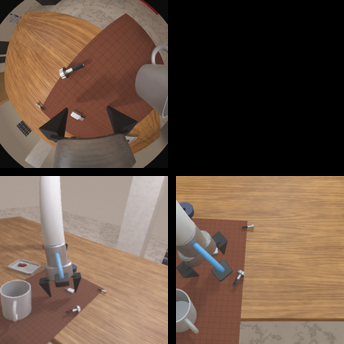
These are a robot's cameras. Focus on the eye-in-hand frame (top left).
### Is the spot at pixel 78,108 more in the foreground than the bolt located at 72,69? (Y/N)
N

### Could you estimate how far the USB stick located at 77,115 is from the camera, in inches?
The USB stick located at 77,115 sits about 5.9 inches away.

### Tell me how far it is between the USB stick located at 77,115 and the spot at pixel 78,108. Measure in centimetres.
Estimated: 2.1 centimetres.

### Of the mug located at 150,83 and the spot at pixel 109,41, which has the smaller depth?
The mug located at 150,83, by the look of it.

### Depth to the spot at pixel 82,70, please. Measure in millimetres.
The spot at pixel 82,70 sits about 126 millimetres away.

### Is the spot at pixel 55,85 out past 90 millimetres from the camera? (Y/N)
Y

